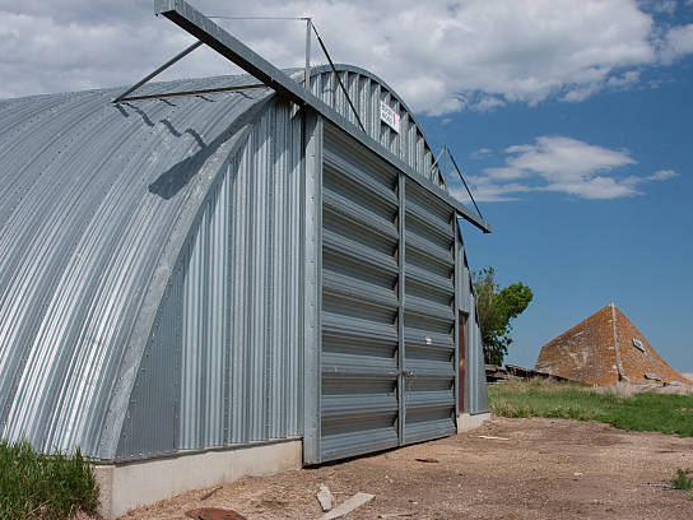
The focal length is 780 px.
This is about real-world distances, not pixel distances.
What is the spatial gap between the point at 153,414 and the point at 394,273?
6.73 metres

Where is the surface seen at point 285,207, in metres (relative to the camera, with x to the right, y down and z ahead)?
(-0.83, -0.73, 10.83)

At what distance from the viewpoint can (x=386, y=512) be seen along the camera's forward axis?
27.2ft

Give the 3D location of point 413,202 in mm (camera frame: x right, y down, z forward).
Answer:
(1308, -1134, 15349)

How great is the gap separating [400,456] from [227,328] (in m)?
5.04

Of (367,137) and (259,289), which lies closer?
(259,289)

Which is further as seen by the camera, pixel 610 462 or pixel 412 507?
pixel 610 462

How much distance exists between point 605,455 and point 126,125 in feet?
31.5

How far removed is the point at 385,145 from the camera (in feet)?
49.5

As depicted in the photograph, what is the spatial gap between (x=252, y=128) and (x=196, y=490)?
4482 millimetres

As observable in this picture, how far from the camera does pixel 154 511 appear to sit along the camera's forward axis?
745cm

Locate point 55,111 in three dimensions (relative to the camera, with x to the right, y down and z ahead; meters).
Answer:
(-4.45, -2.27, 12.02)

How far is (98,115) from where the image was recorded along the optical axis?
1110 centimetres

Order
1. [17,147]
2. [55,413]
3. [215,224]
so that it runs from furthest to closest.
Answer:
[17,147]
[215,224]
[55,413]

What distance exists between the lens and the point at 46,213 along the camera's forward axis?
30.5ft

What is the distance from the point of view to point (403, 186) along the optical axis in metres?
14.5

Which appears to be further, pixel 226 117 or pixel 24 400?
pixel 226 117

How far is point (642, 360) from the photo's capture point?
38632mm

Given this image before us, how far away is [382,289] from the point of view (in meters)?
13.4

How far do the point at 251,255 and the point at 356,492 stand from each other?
3.15 m

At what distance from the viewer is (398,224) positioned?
14.2 m

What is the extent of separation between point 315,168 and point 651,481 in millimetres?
6284

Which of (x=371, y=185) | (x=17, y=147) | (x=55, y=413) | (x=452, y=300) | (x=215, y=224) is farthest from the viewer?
(x=452, y=300)
